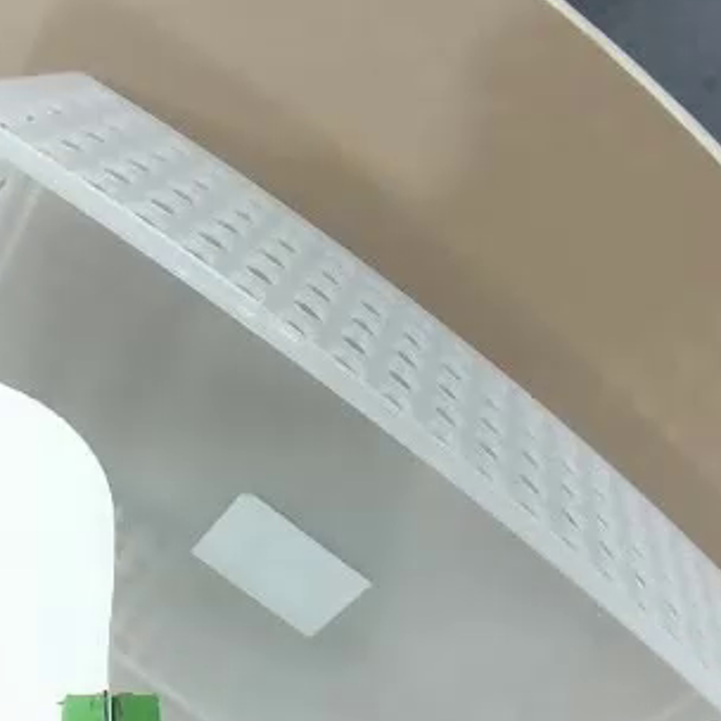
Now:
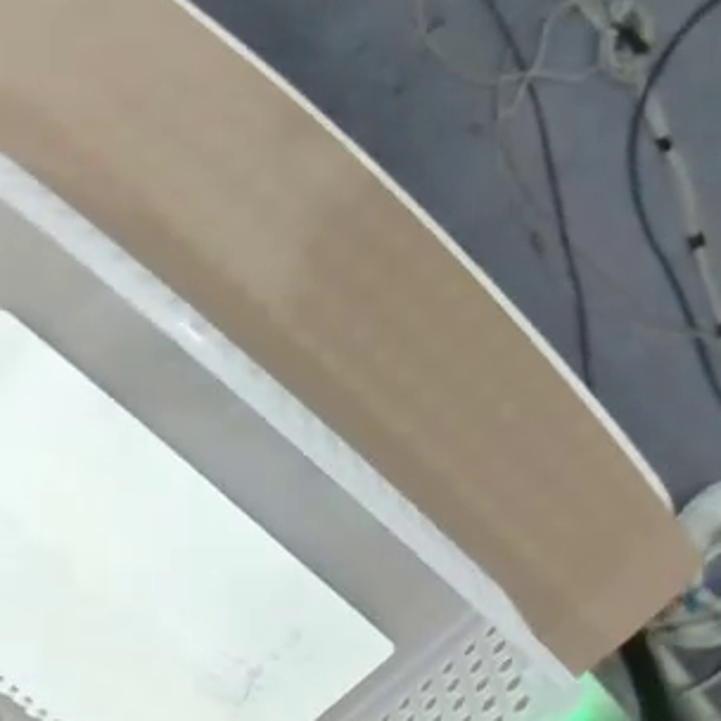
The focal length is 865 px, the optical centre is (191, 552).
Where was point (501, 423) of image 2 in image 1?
out of view
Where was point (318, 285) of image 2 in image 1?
[562, 240]
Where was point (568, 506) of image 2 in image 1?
out of view
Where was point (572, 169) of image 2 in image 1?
out of view
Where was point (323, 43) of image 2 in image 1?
out of view
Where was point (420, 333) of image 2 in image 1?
[706, 309]
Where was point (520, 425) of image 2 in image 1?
out of view
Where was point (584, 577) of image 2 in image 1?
out of view
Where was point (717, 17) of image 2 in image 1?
out of view
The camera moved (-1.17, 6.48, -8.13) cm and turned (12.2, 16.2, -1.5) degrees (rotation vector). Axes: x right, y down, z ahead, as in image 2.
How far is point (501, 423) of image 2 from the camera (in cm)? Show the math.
Match in image 1: out of view, so can't triangulate
Estimated depth: about 30.8 cm
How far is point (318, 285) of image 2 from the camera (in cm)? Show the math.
Match in image 1: (562, 240)
Lens distortion: too large to triangulate
Estimated depth: about 29.7 cm
